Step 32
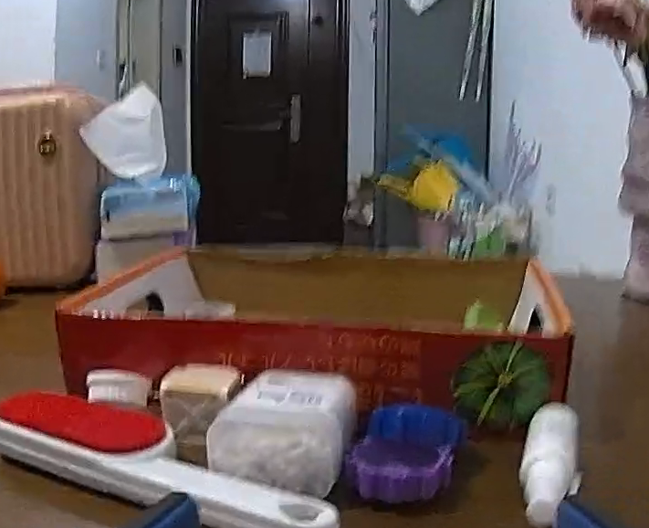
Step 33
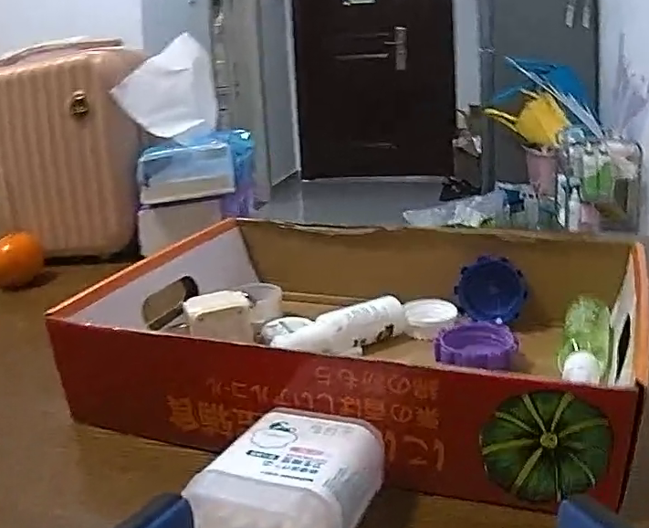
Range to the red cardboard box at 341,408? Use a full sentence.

The distance from the camera to the red cardboard box at 341,408 is 30.8 cm.

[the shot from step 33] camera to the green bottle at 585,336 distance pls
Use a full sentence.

By my estimate, the green bottle at 585,336 is 39.6 cm from the camera.

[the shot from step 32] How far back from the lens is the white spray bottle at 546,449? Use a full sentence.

The depth of the white spray bottle at 546,449 is 31.9 cm.

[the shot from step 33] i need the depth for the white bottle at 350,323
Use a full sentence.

Along the camera's viewing axis, the white bottle at 350,323 is 45.3 cm out.

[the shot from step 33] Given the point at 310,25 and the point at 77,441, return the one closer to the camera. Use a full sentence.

Of the point at 310,25 and the point at 77,441, the shallower in depth is the point at 77,441.

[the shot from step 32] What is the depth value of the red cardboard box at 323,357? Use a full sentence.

The distance between the lens and the red cardboard box at 323,357 is 38.9 cm.

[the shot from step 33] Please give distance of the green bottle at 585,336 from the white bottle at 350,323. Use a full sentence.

Taking depth into account, the green bottle at 585,336 and the white bottle at 350,323 are 15.4 cm apart.

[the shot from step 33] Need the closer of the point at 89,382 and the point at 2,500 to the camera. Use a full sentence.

Of the point at 89,382 and the point at 2,500, nearest the camera position is the point at 2,500.

